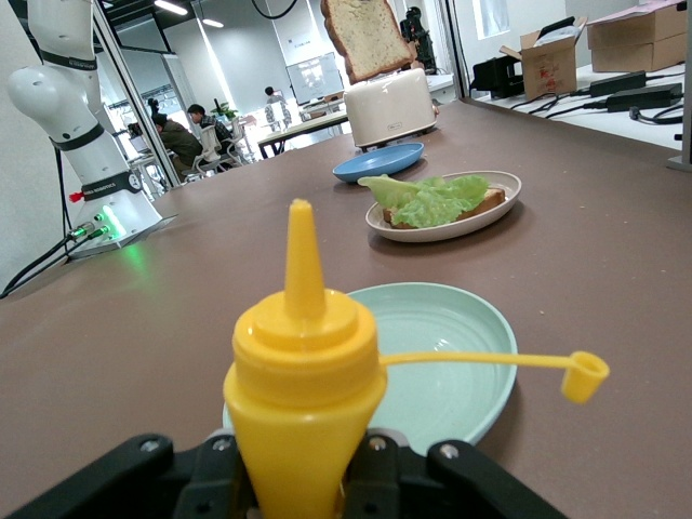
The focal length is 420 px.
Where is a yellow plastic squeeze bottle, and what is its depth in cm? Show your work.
Location: (306, 378)
Edges: (232, 338), (381, 398)
Apparent span = sqrt((381 - 232)**2 + (398 - 338)**2) = 161 px
Real span ~ 3.9 cm
Distance from the camera = focal length * real span / apparent span = 420 * 3.9 / 161 = 10.2 cm
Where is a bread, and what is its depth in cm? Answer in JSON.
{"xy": [493, 199], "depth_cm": 50.5}
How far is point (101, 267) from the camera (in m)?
0.836
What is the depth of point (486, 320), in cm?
29.8
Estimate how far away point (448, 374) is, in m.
0.275
